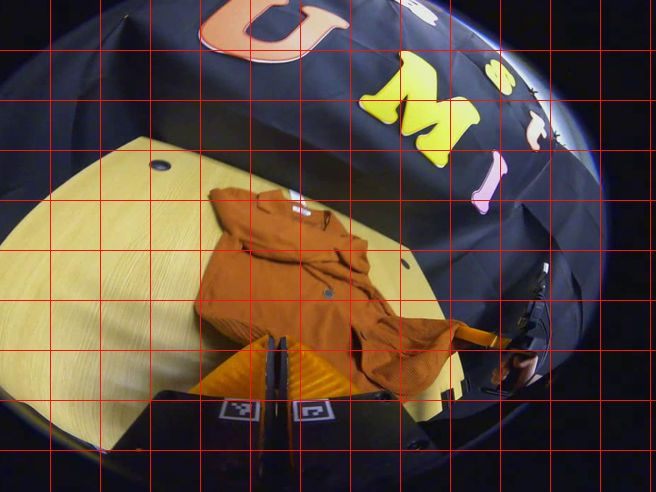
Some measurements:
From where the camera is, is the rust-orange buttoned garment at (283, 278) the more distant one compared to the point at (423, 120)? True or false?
false
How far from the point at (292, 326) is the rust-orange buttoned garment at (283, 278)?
9.5 cm
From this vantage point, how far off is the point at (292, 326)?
30.4 cm
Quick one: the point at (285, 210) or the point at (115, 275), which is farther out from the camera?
the point at (285, 210)
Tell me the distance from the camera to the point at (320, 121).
46.8 cm
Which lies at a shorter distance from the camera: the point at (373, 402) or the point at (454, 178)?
the point at (373, 402)
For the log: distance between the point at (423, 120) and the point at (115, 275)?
76.6 cm
